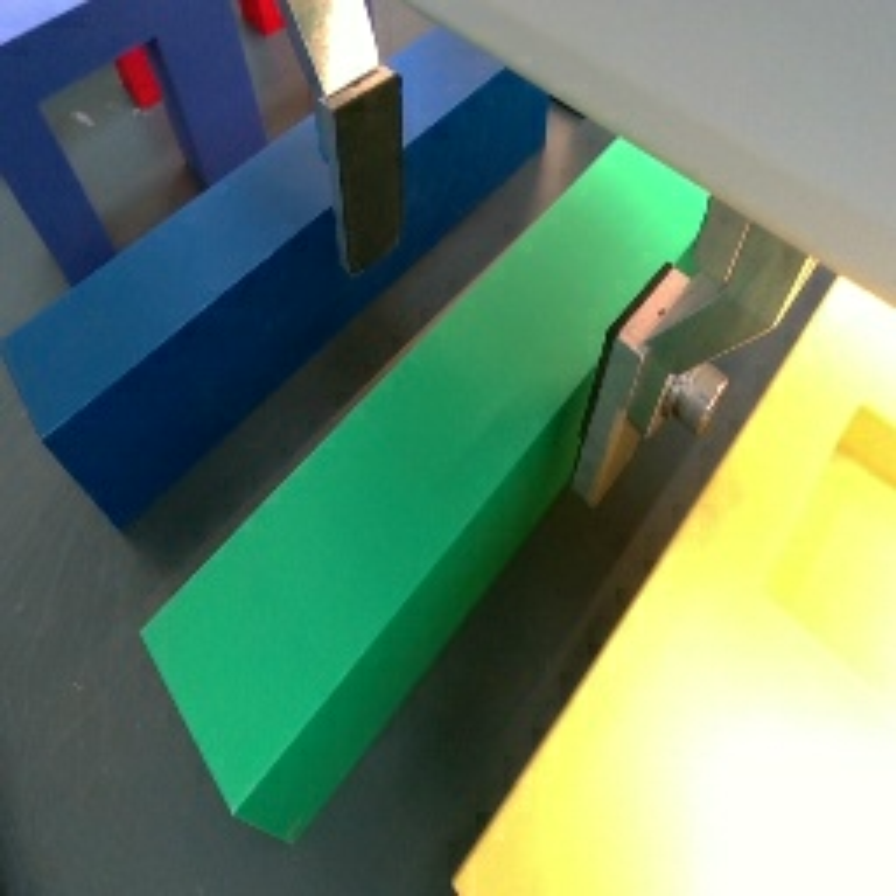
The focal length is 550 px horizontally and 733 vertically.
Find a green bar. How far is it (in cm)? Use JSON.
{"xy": [299, 638], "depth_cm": 11.0}
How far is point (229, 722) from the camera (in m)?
0.10
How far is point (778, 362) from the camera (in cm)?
17.6
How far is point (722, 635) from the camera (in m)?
0.09
